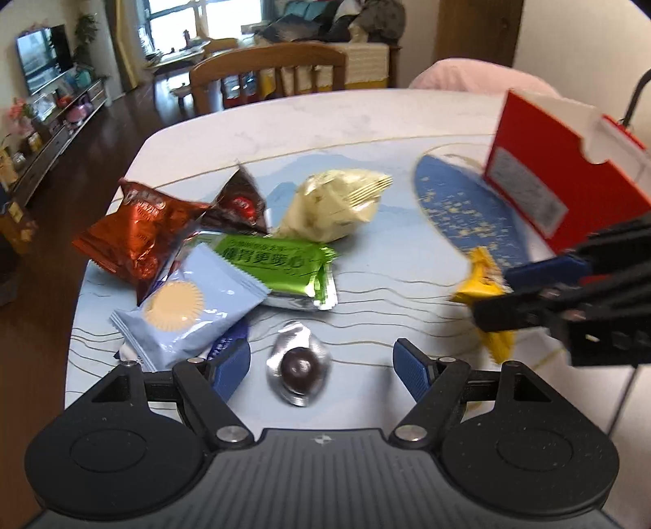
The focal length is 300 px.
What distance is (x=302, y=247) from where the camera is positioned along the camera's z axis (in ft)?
0.658

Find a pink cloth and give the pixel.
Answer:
(480, 77)

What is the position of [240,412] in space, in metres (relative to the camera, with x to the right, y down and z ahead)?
(-0.045, 0.079, 0.152)

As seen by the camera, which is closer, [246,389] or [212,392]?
[212,392]

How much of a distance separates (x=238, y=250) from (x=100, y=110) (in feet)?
14.493

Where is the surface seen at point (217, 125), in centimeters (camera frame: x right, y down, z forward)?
(-14.8, -20.4, 37.7)

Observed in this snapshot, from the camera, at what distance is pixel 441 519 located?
3.5cm

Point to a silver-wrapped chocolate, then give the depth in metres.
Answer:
(299,366), 0.156 metres

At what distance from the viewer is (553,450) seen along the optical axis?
0.139 ft

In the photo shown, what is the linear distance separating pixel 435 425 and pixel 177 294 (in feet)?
0.492

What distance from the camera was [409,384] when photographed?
0.379 ft

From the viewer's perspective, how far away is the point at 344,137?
34.0cm

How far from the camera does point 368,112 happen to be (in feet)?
1.290

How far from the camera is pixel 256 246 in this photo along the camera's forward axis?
0.664 feet

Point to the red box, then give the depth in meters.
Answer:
[545,179], 0.211 meters

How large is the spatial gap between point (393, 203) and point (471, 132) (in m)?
0.231

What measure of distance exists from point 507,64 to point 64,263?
353.9cm

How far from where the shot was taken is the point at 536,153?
0.690 ft

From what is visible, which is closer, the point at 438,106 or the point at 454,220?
the point at 454,220

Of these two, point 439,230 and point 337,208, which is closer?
point 337,208
